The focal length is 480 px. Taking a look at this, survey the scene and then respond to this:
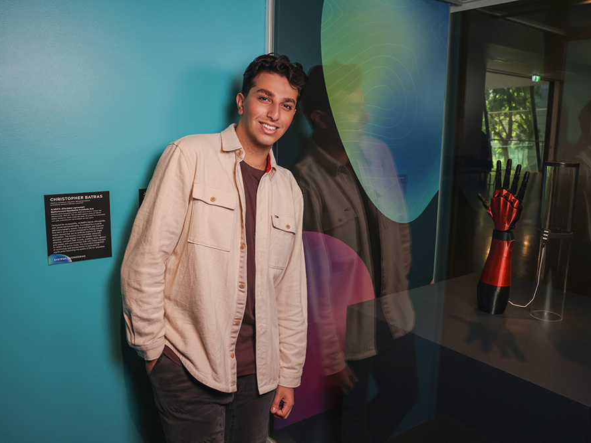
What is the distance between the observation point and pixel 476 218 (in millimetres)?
2096

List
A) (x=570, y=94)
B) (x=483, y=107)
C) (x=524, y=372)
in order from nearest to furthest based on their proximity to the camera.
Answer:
(x=524, y=372) → (x=570, y=94) → (x=483, y=107)

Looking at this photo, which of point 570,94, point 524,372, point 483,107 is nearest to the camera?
point 524,372

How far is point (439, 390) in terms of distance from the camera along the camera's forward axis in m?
1.67

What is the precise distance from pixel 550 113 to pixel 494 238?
0.50m

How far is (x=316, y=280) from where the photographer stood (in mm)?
2238

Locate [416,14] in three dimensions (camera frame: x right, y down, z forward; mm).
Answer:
(561, -958, 2216)

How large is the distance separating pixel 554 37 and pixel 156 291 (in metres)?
1.70

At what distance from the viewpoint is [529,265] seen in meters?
1.89

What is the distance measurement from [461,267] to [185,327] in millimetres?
1280

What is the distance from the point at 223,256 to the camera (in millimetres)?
1636

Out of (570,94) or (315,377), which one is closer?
(570,94)

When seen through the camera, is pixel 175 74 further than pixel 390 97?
No

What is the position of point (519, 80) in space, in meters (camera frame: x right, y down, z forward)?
(0.88, -0.56, 1.88)

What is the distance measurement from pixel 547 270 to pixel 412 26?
1234mm

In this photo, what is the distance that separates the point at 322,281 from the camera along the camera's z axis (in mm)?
2240

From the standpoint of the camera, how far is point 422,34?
2.22 metres

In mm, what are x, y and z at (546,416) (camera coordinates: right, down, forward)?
(716, 559, 1365)

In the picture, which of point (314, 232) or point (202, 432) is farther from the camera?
point (314, 232)

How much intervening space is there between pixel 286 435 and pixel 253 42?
6.13 ft

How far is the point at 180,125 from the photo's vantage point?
193 cm

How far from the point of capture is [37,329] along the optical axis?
171 cm

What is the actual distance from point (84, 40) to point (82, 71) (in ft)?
0.34
